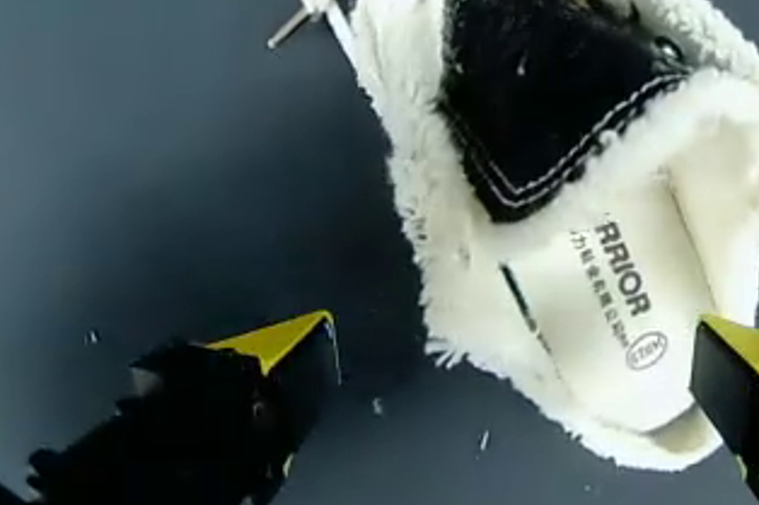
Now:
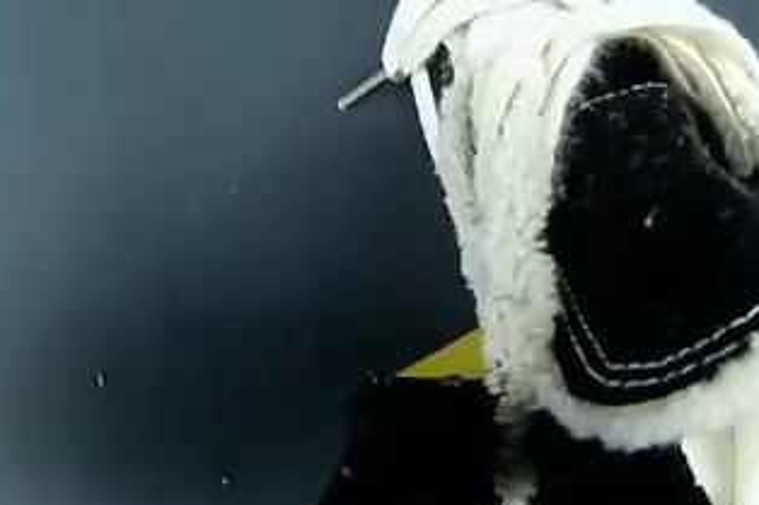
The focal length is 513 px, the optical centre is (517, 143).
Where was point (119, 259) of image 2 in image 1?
[97, 227]
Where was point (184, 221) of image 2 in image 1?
[150, 176]
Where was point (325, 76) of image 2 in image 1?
[253, 23]
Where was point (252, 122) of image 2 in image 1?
[198, 74]
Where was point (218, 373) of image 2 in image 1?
[199, 312]
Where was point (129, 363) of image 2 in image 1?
[119, 324]
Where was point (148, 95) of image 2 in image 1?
[104, 72]
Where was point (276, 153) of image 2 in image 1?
[222, 97]
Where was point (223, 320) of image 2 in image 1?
[196, 260]
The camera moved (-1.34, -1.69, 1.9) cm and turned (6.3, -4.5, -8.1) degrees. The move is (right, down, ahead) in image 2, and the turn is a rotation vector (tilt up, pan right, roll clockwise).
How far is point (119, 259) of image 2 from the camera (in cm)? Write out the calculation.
In image 1: (97, 227)
Lens distortion: too large to triangulate
Estimated depth ≈ 15.8 cm
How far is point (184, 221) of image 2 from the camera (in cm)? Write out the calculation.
In image 1: (150, 176)
Lens distortion: too large to triangulate
Estimated depth ≈ 16.4 cm
